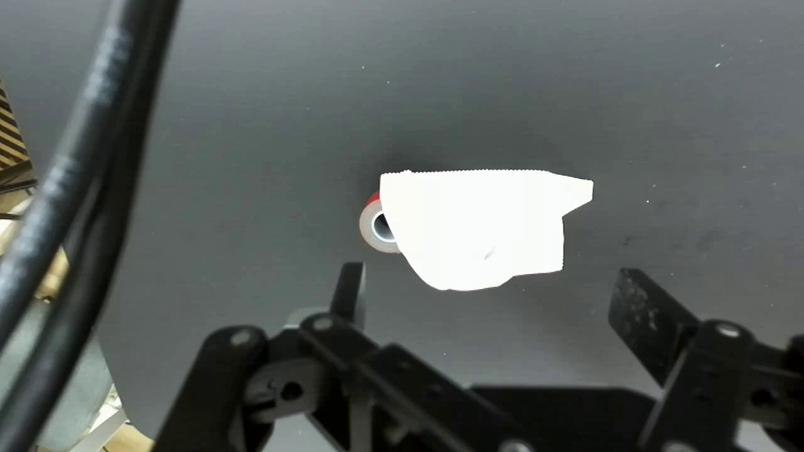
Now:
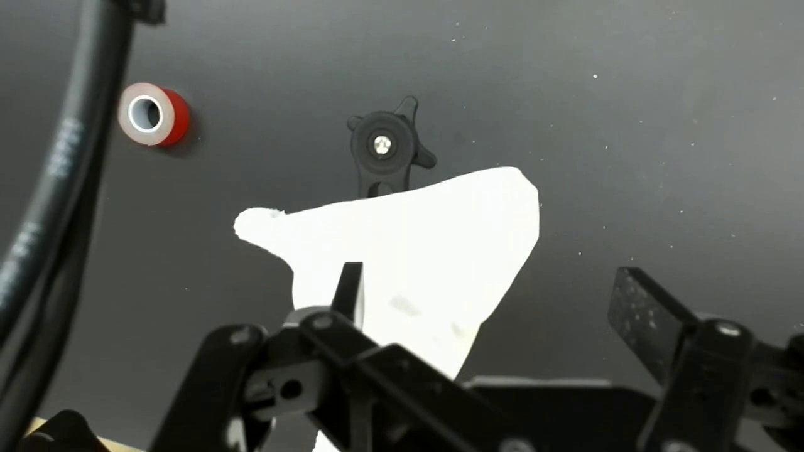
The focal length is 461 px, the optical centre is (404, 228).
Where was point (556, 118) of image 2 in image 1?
out of view
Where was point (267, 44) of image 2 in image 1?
[494, 123]
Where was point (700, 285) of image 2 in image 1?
out of view
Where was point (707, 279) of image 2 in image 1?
out of view
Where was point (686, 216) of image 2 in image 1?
out of view
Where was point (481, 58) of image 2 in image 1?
[754, 77]
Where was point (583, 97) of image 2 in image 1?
out of view
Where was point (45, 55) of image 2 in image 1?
[267, 187]
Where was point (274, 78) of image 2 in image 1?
[507, 155]
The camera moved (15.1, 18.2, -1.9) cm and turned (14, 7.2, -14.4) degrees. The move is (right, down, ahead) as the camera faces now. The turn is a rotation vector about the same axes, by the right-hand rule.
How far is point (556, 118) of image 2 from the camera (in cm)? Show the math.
Match in image 1: out of view, so can't triangulate
Depth by eye: about 39.4 cm
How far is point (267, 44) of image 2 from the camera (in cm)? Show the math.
Match in image 1: (494, 123)
Lens distortion: small
With the camera's turn undone = (494, 123) rotated by (-14, -7.2, 14.4) degrees = (443, 255)
Parallax in y = 255 - 44 = 211 px
Pixels from centre = 255 - 228 = 27 px
Depth = (focal length * move down - pixels from centre * move ahead) / parallax = (461 * 18.2 - 27 * (-1.9)) / 211 = (8390.2 - (-51.3)) / 211 = 8441.5 / 211 = 40.0 cm
